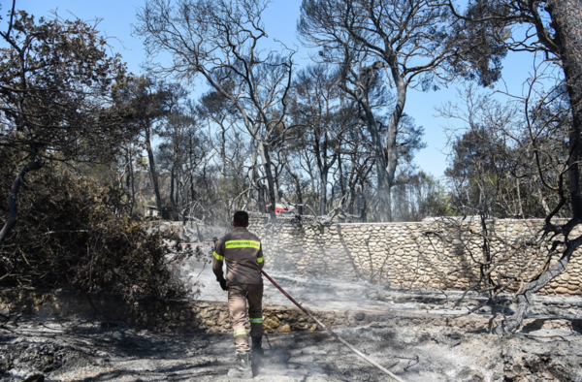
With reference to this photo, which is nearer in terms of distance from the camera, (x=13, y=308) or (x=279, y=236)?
(x=13, y=308)

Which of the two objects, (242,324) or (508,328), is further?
(508,328)

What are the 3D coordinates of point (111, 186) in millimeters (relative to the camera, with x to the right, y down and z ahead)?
(-3261, -79, 6484)

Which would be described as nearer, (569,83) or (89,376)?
(89,376)

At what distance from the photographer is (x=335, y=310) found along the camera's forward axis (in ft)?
21.9

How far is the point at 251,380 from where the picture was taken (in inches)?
141

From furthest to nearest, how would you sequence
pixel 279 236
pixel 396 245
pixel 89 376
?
pixel 279 236 > pixel 396 245 > pixel 89 376

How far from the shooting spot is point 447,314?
680cm

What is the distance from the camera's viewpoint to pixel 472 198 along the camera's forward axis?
15219 millimetres

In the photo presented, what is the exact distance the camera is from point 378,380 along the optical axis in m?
3.88

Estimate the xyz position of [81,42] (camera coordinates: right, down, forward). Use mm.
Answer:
(-2953, -2104, 5055)

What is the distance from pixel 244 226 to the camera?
445cm

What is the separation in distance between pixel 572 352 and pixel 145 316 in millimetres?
5789

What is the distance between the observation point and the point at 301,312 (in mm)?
6301

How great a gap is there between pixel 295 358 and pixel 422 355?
1.65 meters

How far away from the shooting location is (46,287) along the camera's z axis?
5.51 meters

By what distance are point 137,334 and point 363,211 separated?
15.2m

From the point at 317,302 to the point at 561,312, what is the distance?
18.0ft

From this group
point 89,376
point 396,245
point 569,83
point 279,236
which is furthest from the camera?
point 279,236

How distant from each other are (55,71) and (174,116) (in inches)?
813

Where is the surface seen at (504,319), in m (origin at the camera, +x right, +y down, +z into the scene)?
(3.12, 1.87, 5.21)

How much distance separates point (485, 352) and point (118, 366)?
4327mm

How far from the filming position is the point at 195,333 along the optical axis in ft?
19.1
